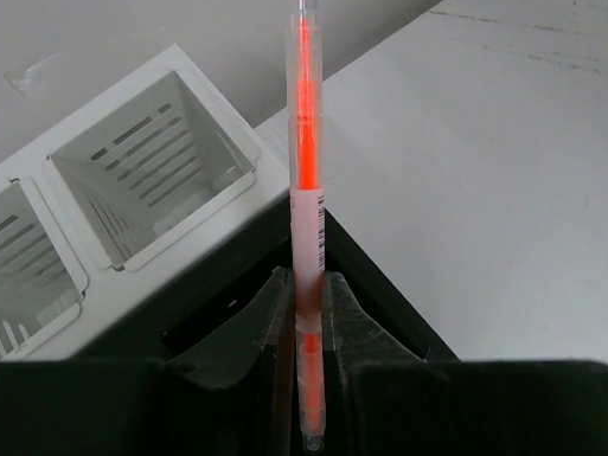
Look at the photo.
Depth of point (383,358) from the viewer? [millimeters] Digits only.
78

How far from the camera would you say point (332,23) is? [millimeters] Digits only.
383

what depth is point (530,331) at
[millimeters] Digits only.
284

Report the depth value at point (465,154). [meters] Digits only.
0.335

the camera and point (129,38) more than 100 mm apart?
Yes.

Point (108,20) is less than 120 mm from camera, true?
No.

